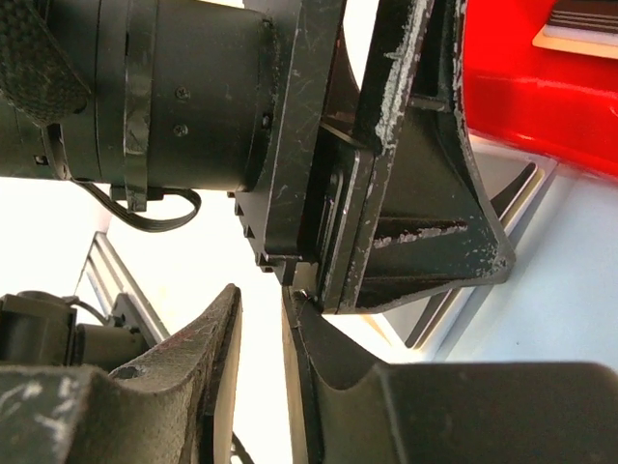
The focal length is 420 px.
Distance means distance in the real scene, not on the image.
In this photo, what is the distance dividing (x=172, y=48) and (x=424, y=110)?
69 mm

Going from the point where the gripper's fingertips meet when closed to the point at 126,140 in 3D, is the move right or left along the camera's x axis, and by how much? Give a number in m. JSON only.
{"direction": "left", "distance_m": 0.031}

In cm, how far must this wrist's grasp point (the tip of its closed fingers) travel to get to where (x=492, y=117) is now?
11.4

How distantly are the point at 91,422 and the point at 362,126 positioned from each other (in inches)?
3.72

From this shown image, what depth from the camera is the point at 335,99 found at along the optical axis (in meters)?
0.120

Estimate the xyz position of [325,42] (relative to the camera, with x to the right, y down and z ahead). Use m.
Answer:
(0.004, -0.045, 0.099)

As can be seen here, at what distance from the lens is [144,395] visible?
0.132 feet

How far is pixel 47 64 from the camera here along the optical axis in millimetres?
86

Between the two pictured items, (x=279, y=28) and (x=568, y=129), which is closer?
(x=279, y=28)

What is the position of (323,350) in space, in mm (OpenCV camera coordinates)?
(3, 24, 87)

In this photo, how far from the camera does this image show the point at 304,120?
106 mm

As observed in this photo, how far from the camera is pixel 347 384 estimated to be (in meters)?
0.064

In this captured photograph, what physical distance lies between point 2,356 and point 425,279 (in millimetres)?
338

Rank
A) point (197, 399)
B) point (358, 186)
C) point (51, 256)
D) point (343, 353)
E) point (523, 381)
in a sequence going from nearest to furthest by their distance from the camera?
point (523, 381)
point (197, 399)
point (343, 353)
point (358, 186)
point (51, 256)

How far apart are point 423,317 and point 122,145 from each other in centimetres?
14.5

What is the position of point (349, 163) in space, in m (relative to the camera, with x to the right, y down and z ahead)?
(0.010, -0.017, 0.105)

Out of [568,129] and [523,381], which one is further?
[568,129]

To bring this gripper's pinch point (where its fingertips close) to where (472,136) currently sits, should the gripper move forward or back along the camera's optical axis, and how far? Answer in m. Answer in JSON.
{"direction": "forward", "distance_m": 0.053}

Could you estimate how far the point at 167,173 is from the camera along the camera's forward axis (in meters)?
0.117

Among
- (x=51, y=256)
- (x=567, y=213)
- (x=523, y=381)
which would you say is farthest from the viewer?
(x=51, y=256)

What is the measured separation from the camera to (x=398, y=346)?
0.209 metres

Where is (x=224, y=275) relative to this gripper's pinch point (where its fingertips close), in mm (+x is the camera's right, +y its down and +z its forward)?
(-56, 16, 203)

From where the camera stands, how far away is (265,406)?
0.277 meters

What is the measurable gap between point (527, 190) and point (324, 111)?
10.3 cm

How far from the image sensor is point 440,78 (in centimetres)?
10.8

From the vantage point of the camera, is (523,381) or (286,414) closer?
(523,381)
